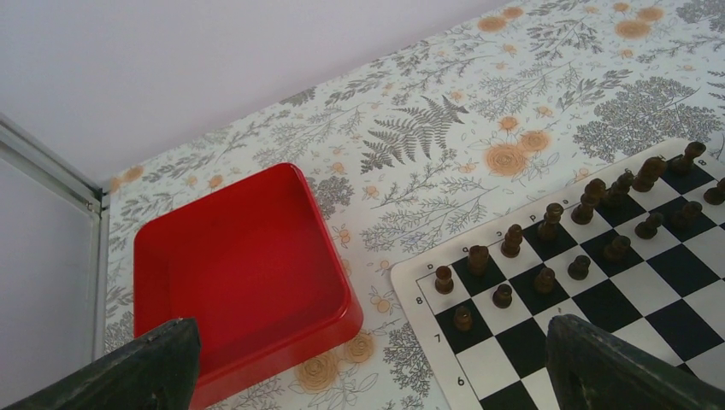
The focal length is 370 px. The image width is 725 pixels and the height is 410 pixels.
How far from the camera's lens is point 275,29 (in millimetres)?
484

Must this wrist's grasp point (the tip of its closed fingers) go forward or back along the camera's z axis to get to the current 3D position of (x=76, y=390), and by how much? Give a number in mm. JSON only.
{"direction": "back", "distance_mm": 37}

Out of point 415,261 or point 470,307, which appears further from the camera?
point 415,261

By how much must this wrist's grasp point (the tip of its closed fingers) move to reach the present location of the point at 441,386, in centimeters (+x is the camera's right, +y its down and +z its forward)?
(6.0, 11.2, 20.0)

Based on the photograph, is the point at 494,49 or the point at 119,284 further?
the point at 494,49

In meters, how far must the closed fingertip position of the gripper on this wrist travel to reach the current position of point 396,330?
0.247

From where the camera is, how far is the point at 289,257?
15.28 inches

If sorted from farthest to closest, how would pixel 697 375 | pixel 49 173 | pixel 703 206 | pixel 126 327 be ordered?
pixel 49 173, pixel 126 327, pixel 703 206, pixel 697 375

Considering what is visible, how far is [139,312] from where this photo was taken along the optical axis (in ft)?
1.076

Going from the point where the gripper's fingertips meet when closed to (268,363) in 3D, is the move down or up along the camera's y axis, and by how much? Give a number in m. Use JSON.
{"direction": "down", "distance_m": 0.095}

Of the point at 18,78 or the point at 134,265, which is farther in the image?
the point at 18,78

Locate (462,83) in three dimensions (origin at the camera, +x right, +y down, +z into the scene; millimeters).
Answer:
(131, -161, 491)

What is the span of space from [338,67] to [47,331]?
48.5 centimetres

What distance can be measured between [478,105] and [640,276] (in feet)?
0.840

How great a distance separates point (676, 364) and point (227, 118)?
572mm

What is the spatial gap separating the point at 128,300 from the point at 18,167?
0.746 ft

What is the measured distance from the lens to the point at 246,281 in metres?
0.382

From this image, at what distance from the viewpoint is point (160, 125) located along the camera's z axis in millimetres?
520

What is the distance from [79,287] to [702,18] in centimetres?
86.0

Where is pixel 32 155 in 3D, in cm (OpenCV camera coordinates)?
(-41.9, -6.2, 46.3)

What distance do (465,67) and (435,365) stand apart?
15.26 inches

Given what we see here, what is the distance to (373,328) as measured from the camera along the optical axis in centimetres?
33.3

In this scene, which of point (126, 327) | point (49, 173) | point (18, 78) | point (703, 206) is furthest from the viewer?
point (49, 173)

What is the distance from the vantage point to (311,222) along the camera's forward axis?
0.406 m

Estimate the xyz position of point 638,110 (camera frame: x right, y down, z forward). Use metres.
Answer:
(0.306, -0.104, 0.409)

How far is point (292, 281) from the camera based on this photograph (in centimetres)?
37.2

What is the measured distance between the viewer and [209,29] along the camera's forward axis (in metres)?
0.452
